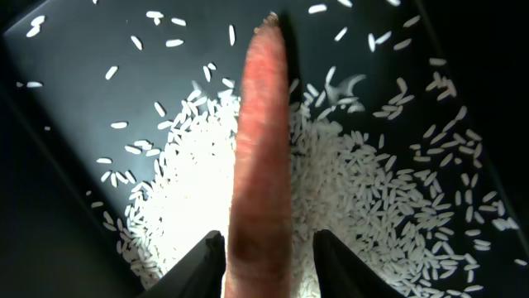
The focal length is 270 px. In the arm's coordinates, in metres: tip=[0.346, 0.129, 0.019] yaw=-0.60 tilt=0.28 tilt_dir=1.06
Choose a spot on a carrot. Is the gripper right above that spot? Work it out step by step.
Carrot: at (259, 238)
Going straight down, the gripper lands at: (263, 244)
Offset right in the picture ~ -0.001 m
Offset up in the picture ~ 0.004 m
Picture right, in the arm's axes = (cos(yaw), sin(yaw)) = (cos(-0.60), sin(-0.60)) = (0.825, -0.565)
Picture up, in the arm's axes = (-sin(yaw), cos(yaw)) = (0.565, 0.825)
Move = offset right * picture right + offset up * picture up = -0.001 * (0.825, -0.565) + 0.004 * (0.565, 0.825) = (0.001, 0.004) m
Target = tip + move = (0.346, 0.129) + (0.001, 0.004) = (0.347, 0.133) m
Length of the move = sqrt(0.001**2 + 0.004**2) = 0.004 m
Lined up (within 0.02 m)? 0.004 < 0.02, so yes
